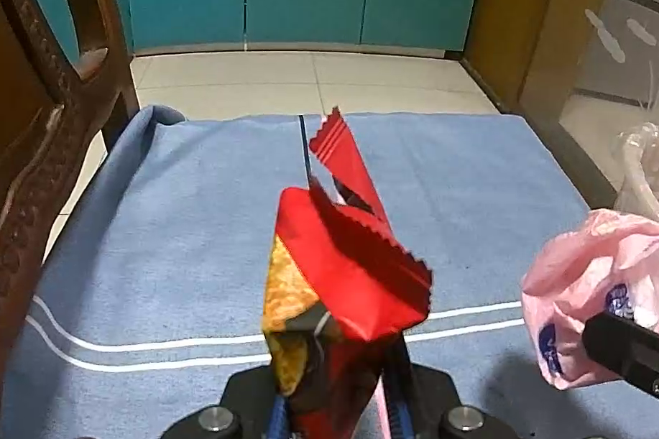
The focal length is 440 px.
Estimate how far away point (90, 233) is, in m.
0.26
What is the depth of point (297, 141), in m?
0.38
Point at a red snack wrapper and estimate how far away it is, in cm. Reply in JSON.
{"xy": [345, 291], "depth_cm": 8.0}
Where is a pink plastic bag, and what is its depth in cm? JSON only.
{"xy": [624, 265], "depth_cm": 12.9}
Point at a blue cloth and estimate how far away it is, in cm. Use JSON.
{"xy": [157, 259], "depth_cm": 27.1}
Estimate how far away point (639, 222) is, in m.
0.13
